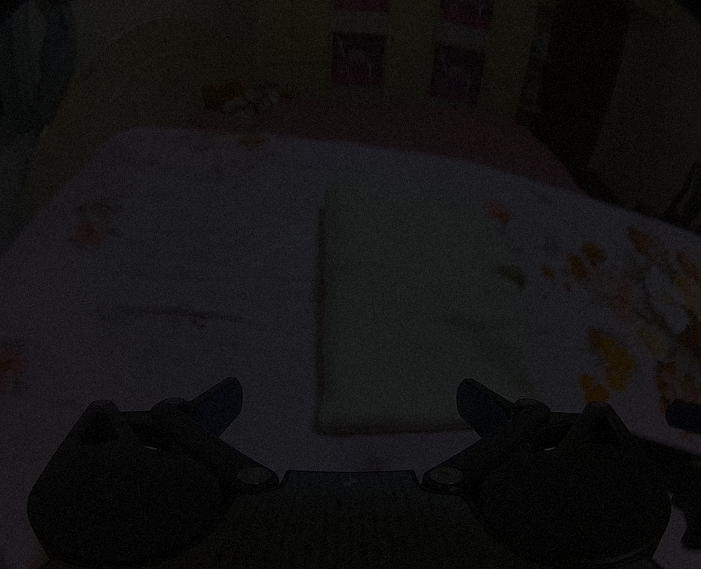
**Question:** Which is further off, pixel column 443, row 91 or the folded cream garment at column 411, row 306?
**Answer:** Pixel column 443, row 91.

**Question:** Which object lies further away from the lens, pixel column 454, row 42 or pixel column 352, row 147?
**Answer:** Pixel column 454, row 42.

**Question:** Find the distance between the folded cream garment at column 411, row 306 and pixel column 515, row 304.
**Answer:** 10.1 cm.

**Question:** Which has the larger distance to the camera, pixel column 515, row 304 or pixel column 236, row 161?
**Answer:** Pixel column 236, row 161.

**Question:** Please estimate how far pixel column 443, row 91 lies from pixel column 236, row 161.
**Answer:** 227.9 cm.

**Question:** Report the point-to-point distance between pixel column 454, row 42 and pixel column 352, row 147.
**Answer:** 214.5 cm.

